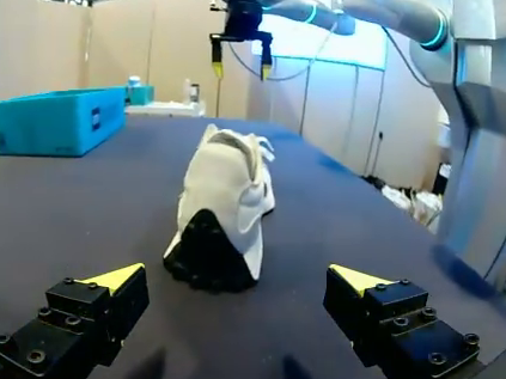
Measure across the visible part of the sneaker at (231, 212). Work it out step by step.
True span ≈ 6.8 cm
Opposite edges: (180, 199), (260, 220)
Apparent span = √((260 - 180)² + (220 - 199)²) = 83 px
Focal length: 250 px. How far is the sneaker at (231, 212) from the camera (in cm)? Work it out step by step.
Depth = focal length · true span / apparent span = 250 · 6.8 / 83 = 20.5 cm
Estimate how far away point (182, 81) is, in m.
2.329
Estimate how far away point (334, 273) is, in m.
0.097
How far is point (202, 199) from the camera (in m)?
0.184
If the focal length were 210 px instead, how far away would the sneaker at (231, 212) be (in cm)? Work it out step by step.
Depth = focal length · true span / apparent span = 210 · 6.8 / 83 = 17.2 cm
